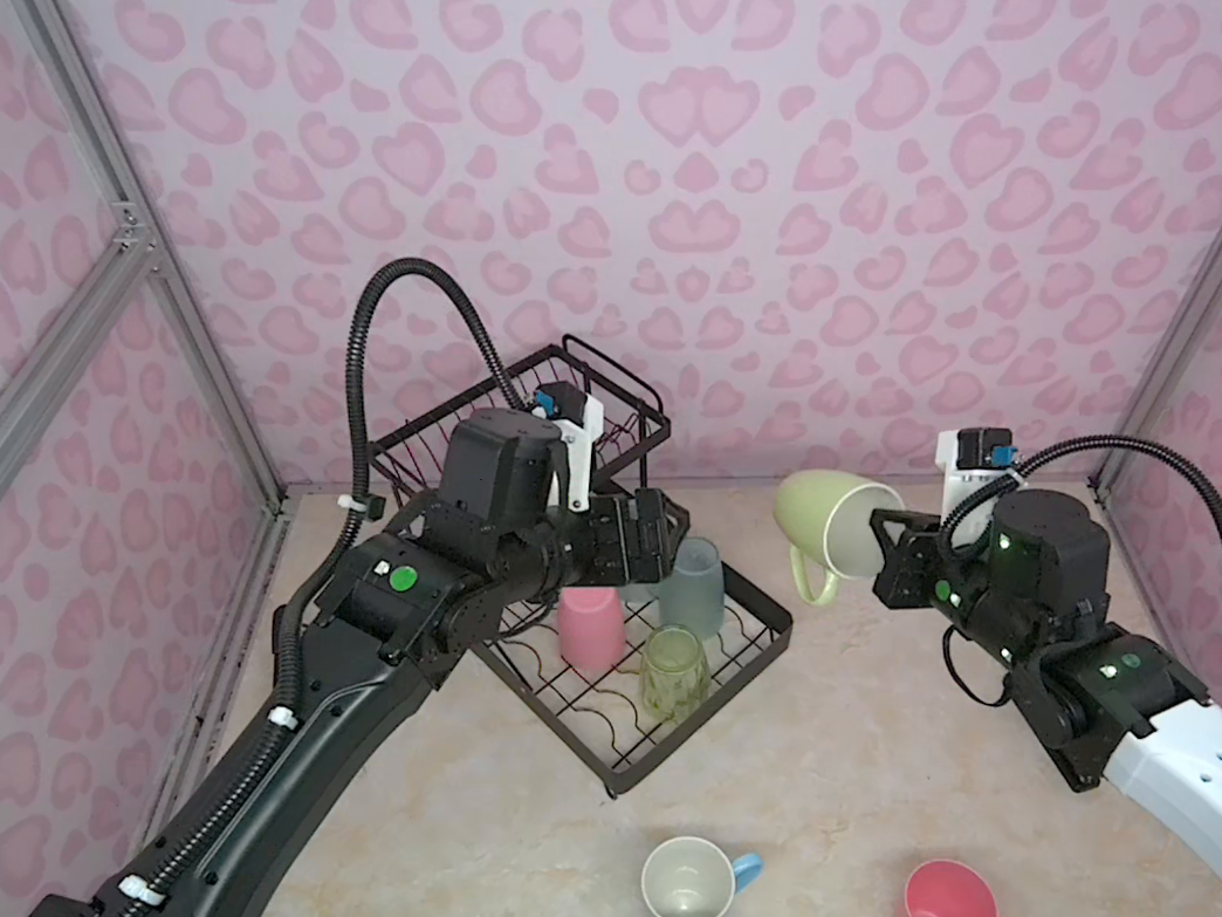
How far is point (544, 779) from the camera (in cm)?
95.7
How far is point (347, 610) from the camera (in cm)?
47.6
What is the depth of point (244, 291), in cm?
102.6
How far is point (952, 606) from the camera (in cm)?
64.1
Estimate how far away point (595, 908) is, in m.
0.864
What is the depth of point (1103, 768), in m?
0.536
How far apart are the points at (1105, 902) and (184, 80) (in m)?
1.214
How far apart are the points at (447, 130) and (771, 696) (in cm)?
70.1
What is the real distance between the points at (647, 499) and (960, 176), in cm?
59.7
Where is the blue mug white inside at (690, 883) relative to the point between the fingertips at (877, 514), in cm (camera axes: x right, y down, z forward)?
-15.7, 35.9, 10.4
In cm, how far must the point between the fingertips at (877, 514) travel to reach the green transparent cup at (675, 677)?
28.3
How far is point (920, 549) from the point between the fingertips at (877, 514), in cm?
10.7
